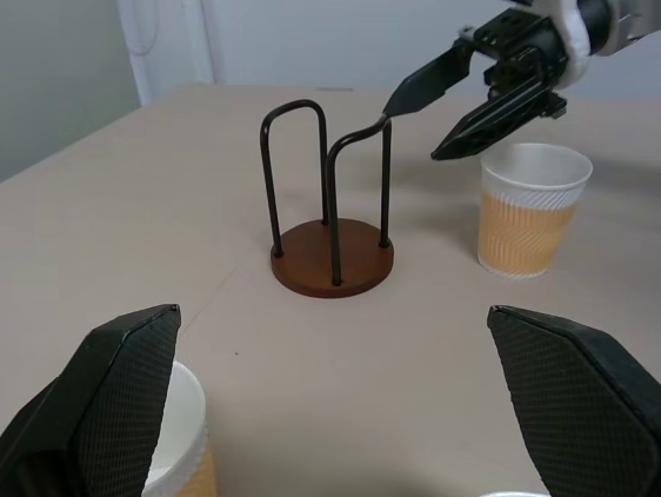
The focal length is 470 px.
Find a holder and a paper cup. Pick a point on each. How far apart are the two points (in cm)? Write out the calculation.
Holder: at (333, 256), depth ≈ 35.3 cm
Paper cup: at (518, 199), depth ≈ 30.9 cm
Difference in the image plane ≈ 12.4 cm
Depth difference = 35.3 − 30.9 = 4.4 cm
Distance = √(difference in the image plane² + depth difference²) = √(12.4² + 4.4²) = 13.2 cm
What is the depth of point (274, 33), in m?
0.861
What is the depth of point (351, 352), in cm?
31.9
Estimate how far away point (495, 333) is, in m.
0.102
